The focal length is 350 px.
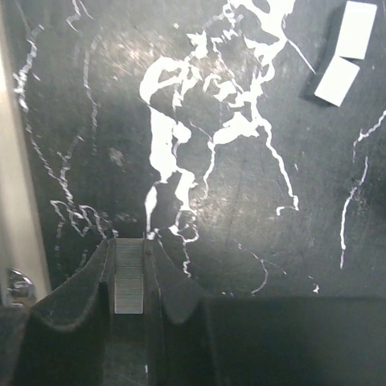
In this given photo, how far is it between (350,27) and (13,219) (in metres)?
0.159

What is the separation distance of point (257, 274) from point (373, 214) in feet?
0.197

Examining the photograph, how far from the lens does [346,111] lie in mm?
162

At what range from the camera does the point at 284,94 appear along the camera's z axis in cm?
15.6

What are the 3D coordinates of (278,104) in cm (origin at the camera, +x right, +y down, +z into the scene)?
(3.5, -3.8, 15.7)

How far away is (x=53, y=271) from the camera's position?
158mm

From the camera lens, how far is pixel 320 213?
17.3 cm

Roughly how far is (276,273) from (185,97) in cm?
9.4

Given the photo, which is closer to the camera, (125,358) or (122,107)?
(122,107)

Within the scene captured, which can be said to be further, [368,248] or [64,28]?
[368,248]

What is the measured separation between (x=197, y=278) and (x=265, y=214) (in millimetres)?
44

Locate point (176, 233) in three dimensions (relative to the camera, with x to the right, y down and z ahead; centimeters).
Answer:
(-0.8, 1.9, 16.4)

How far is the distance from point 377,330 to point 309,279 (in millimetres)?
147

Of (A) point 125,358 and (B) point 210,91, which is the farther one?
(A) point 125,358

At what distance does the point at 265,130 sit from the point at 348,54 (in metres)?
0.042

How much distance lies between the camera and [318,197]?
0.170 meters

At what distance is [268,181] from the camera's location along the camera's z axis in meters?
0.165

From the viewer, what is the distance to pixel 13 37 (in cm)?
13.1

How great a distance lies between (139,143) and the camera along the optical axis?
0.494ft

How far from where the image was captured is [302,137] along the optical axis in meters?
0.162

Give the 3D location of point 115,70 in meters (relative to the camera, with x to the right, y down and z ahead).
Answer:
(-0.032, -0.051, 0.142)
